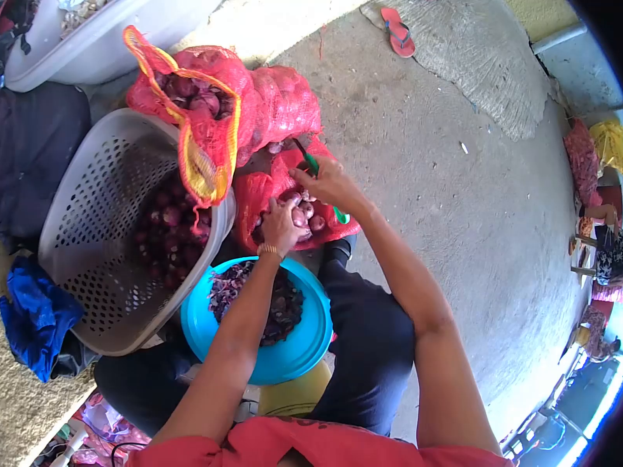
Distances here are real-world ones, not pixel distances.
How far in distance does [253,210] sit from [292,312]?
1.099ft

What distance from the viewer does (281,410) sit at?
46.6 centimetres

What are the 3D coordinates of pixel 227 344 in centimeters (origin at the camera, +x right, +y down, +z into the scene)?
(-11.4, 15.7, 29.6)

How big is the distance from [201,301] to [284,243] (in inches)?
12.89

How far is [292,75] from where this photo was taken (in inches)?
20.10

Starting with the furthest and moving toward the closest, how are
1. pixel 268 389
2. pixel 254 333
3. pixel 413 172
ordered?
1. pixel 413 172
2. pixel 268 389
3. pixel 254 333

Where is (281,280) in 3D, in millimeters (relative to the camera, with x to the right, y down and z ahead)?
(-87, 143, 713)

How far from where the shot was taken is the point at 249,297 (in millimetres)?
362

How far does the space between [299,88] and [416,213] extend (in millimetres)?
547

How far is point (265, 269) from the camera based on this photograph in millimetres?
414

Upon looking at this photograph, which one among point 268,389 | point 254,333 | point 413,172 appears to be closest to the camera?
point 254,333

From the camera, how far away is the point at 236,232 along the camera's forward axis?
679mm

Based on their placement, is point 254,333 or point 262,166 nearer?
point 254,333

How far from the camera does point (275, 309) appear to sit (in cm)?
69.5

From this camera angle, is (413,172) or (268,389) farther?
(413,172)

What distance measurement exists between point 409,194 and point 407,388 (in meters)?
0.637

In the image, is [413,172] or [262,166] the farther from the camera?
[413,172]

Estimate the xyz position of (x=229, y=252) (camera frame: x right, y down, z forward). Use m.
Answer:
(-0.250, 0.060, 0.709)

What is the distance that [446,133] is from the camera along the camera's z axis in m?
0.773

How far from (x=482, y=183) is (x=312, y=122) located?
75.5 centimetres

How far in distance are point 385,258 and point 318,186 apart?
146 millimetres

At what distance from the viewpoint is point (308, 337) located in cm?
64.3

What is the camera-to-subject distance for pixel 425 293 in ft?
0.918
